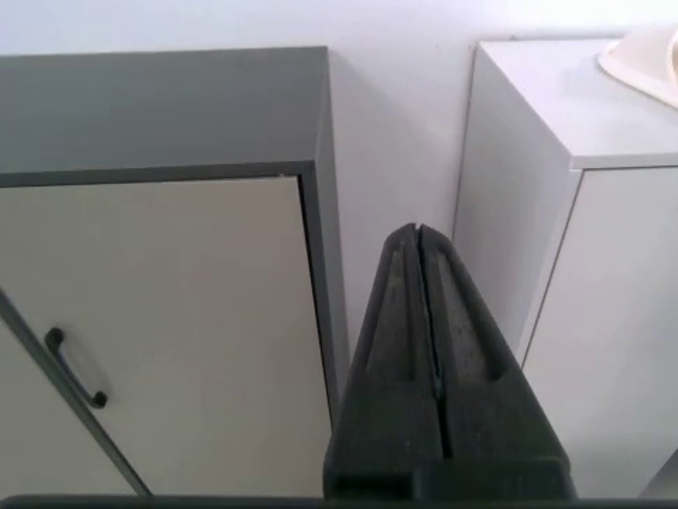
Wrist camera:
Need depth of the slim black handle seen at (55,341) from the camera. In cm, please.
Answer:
34.5 cm
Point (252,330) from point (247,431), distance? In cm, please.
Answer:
17.4 cm
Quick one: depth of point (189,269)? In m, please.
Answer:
0.301 m
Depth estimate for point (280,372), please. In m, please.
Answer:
0.381 m
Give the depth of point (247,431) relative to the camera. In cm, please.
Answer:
46.4 cm
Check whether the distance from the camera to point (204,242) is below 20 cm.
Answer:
no
